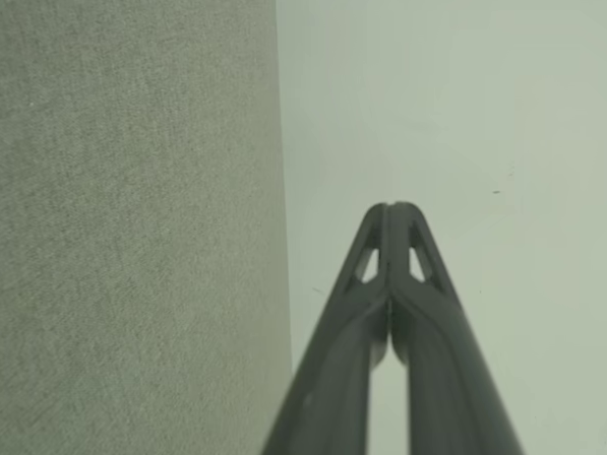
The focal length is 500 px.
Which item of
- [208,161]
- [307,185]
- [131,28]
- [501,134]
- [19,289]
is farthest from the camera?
[307,185]

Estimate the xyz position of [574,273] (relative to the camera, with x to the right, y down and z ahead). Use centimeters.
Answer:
(35.9, 6.4, 62.4)

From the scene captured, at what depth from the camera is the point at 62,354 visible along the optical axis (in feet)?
0.558

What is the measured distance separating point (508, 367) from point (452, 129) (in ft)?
1.246

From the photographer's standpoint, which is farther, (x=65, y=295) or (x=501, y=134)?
(x=501, y=134)

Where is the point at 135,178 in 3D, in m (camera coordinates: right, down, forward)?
(-0.060, -0.018, 0.188)

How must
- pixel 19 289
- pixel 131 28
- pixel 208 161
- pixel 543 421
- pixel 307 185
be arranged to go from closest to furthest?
pixel 19 289 → pixel 131 28 → pixel 208 161 → pixel 307 185 → pixel 543 421

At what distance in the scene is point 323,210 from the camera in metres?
0.686

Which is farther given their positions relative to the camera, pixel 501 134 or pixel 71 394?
pixel 501 134

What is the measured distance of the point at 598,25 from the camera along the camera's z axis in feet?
1.565

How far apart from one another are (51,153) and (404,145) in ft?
1.660

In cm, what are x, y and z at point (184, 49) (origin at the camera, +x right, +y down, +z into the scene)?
(-4.9, -7.4, 20.5)

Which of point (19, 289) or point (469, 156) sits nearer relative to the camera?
point (19, 289)

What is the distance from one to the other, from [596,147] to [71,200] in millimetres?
569

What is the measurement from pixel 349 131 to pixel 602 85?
305 mm

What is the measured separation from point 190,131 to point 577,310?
0.622 m

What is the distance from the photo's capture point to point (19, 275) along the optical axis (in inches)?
5.88

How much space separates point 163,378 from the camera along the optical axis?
22.9 cm

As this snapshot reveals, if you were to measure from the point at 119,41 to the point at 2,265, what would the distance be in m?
0.077

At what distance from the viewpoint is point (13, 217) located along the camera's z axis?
5.67 inches

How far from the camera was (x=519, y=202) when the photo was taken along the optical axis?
60.4cm

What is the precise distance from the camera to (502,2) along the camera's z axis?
0.498 m

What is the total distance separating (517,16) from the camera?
500 millimetres
